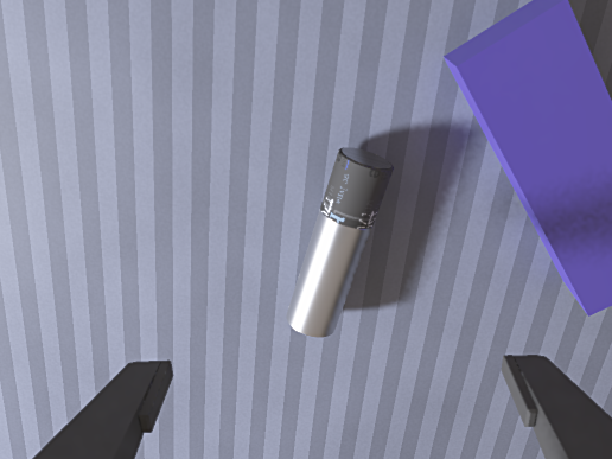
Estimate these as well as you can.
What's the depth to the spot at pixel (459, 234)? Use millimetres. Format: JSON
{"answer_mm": 153}
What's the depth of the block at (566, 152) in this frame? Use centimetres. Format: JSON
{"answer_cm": 12.4}
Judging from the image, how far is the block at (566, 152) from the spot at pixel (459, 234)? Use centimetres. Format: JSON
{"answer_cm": 3.8}
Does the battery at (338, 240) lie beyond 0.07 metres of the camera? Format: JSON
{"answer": true}
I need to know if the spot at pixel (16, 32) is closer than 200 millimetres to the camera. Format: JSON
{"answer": true}
